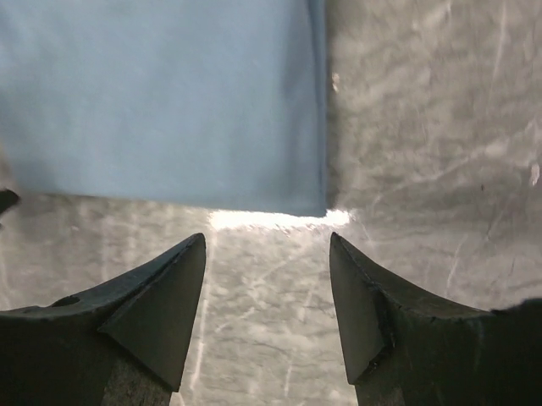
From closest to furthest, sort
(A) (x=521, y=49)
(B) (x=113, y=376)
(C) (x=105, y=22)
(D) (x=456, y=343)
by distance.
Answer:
(D) (x=456, y=343) → (B) (x=113, y=376) → (A) (x=521, y=49) → (C) (x=105, y=22)

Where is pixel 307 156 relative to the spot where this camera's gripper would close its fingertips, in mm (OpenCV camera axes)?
(22, -44, 37)

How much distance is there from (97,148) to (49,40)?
3.49 inches

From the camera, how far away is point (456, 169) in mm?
161

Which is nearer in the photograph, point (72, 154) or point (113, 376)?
point (113, 376)

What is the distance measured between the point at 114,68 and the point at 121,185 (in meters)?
0.079

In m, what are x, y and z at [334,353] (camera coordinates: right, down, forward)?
(0.037, 0.101, 0.219)

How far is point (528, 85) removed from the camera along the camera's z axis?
5.56 inches

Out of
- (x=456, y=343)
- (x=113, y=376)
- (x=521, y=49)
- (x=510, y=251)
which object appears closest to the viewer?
(x=456, y=343)

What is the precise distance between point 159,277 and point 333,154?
119 millimetres

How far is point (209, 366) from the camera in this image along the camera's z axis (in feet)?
0.892

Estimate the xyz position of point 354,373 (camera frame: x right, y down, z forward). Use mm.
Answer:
(23, 51, 97)

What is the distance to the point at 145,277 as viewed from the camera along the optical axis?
93 millimetres

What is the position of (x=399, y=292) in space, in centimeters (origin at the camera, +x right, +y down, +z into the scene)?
(3.0, 2.3, 8.2)

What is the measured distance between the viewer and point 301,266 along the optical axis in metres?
0.211

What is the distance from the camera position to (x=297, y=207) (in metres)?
0.198

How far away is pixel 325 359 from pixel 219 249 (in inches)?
4.10

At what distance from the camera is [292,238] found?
20.7 cm

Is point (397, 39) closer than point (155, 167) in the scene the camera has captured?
Yes

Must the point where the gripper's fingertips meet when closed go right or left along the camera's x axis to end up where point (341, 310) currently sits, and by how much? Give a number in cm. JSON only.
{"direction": "right", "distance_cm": 2.8}

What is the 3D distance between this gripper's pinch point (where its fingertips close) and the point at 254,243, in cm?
7.2

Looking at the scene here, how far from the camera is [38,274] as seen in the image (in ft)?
1.105

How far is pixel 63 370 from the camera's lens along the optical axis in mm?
57

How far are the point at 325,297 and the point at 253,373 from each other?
0.319 feet

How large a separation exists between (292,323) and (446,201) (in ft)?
0.415

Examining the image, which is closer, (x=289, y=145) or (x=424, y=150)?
(x=424, y=150)

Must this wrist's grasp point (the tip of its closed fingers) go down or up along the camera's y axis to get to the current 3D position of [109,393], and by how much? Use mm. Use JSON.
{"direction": "down", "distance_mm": 23}
